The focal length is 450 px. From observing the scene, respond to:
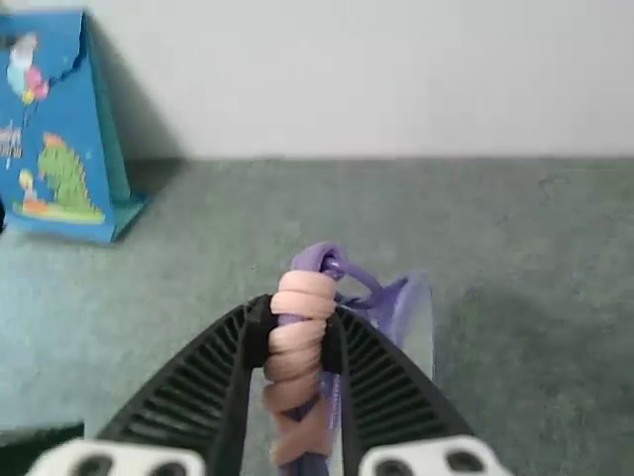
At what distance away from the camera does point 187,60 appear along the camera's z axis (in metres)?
0.488

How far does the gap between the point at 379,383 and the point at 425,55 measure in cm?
38.0

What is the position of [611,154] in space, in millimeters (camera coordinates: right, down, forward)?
(277, -82, 437)

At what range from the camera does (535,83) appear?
1.319 feet

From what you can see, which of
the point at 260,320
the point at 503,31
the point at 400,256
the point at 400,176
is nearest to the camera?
the point at 260,320

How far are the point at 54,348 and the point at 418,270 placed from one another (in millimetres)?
392

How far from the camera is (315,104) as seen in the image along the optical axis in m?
0.489

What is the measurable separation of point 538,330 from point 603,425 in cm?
7.9

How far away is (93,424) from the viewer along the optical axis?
41.0 cm

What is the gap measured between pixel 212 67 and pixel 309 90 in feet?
0.361

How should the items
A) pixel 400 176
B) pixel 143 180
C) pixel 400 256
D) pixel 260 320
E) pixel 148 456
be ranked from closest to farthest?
pixel 148 456 → pixel 260 320 → pixel 400 256 → pixel 400 176 → pixel 143 180

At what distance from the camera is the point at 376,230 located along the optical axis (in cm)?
46.8

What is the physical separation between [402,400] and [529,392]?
11.32 inches

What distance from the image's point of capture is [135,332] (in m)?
0.466

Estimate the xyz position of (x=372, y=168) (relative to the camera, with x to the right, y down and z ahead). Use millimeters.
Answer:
(55, -84, 529)

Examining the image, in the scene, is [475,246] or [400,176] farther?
[400,176]

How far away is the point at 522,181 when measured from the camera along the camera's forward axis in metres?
0.457

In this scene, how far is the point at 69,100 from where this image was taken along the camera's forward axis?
510 mm

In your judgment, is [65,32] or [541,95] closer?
[541,95]

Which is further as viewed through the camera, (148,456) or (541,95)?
(541,95)

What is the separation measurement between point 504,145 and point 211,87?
0.327 meters

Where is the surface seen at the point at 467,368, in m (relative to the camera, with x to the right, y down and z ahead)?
(0.111, 0.102, 0.355)

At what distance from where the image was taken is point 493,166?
481 mm
